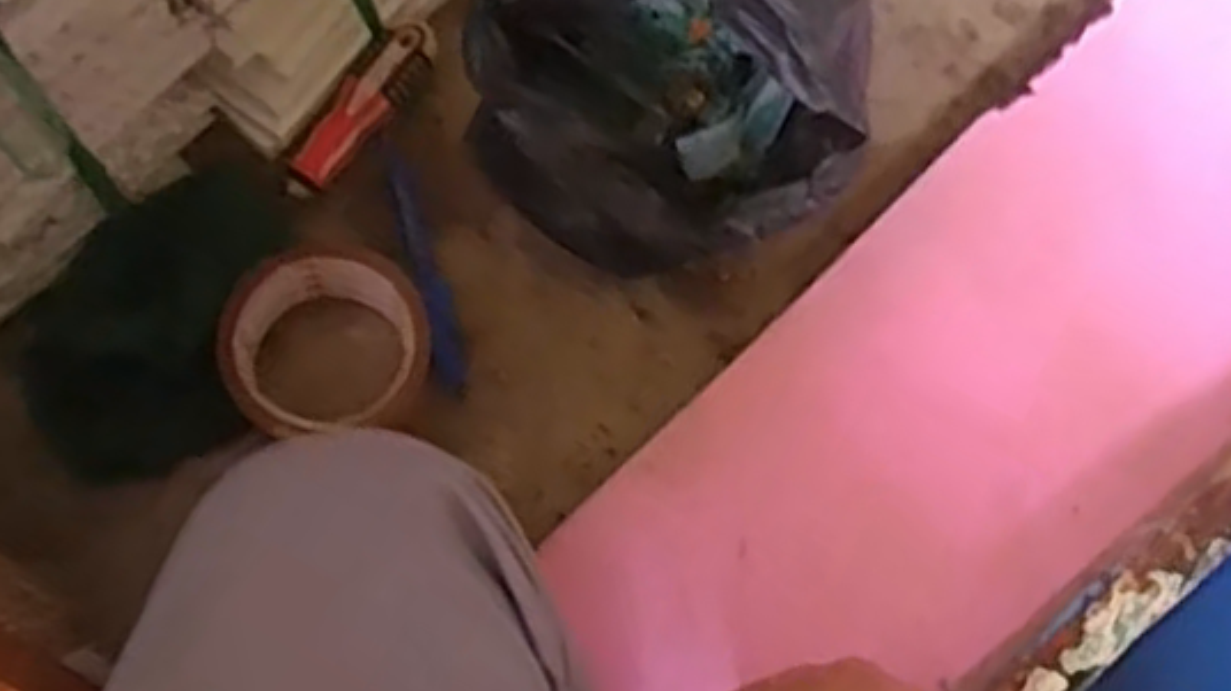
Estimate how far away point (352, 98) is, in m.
0.707
